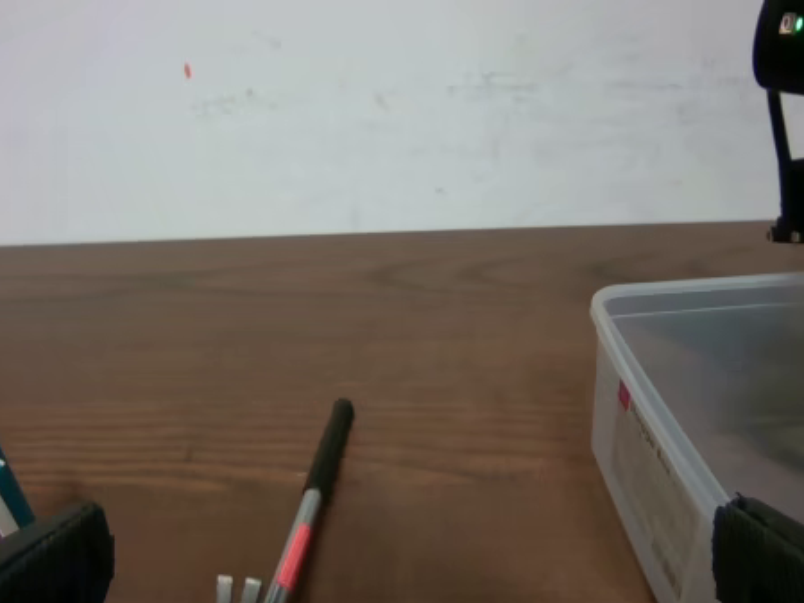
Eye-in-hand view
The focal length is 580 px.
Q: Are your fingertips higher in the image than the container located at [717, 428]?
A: no
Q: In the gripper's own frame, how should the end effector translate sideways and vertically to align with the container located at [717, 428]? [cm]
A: right: 17.8 cm / down: 14.3 cm
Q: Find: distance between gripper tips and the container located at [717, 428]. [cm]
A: 31.8 cm
